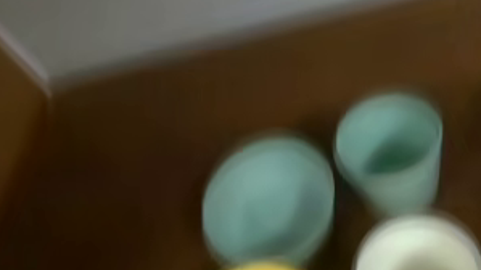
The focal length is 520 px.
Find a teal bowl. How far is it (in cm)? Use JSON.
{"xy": [269, 195], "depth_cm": 50.1}
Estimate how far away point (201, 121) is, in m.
0.601
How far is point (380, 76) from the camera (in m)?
0.538
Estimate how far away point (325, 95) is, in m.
0.550
